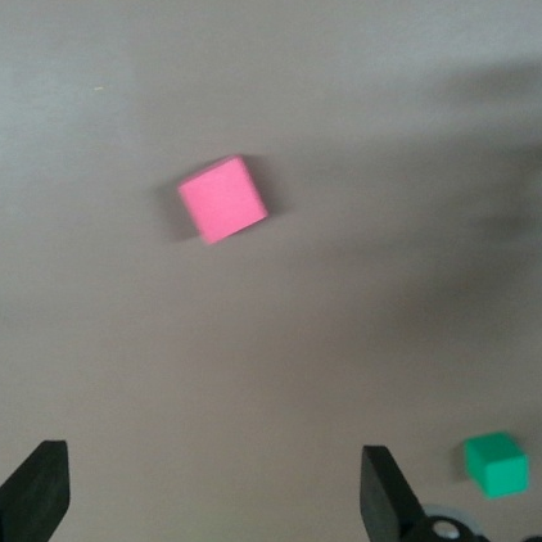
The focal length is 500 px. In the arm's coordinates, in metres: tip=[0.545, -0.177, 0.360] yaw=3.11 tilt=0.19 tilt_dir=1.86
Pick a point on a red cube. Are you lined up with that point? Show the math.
Red cube: pixel (222, 199)
Going straight down, the gripper lands at: (214, 251)
Offset right in the image: about 0.009 m
Offset up in the image: about 0.059 m
Image right, in the arm's axes = (cos(yaw), sin(yaw)) = (cos(3.11), sin(3.11)) = (-1.000, 0.032)
Image up, in the arm's axes = (-sin(yaw), cos(yaw)) = (-0.032, -1.000)
Move = offset right * image right + offset up * image up = 0.009 * (-1.000, 0.032) + 0.059 * (-0.032, -1.000) = (-0.011, -0.059) m
Goal = tip + move = (0.545, -0.177) + (-0.011, -0.059) = (0.534, -0.236) m
Distance to move = sqrt((-0.011)^2 + (-0.059)^2) = 0.060 m
Lined up (within 0.02 m)? 0.060 >= 0.02, so no
